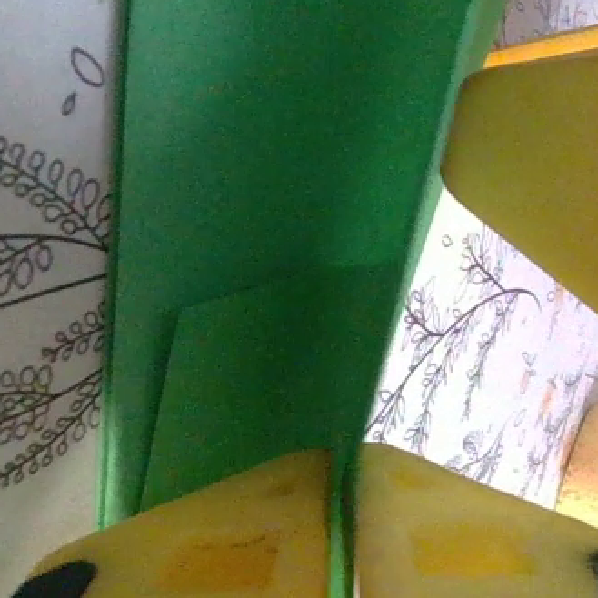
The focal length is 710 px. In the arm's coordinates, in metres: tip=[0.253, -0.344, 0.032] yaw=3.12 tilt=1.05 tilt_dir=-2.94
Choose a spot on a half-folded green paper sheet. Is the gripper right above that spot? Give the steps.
Half-folded green paper sheet: pixel (288, 57)
Where the gripper would land: (285, 460)
Offset right in the picture ≈ 0.008 m
Offset up in the picture ≈ 0.054 m
Picture right, in the arm's axes = (cos(yaw), sin(yaw)) = (cos(3.12), sin(3.12)) = (-1.000, 0.022)
Picture up, in the arm's axes = (-sin(yaw), cos(yaw)) = (-0.022, -1.000)
Move = offset right * picture right + offset up * picture up = 0.008 * (-1.000, 0.022) + 0.054 * (-0.022, -1.000) = (-0.009, -0.054) m
Target = tip + move = (0.253, -0.344) + (-0.009, -0.054) = (0.244, -0.398) m
Distance to move = sqrt((-0.009)^2 + (-0.054)^2) = 0.055 m
Lined up (within 0.02 m)? 0.055 >= 0.02, so no
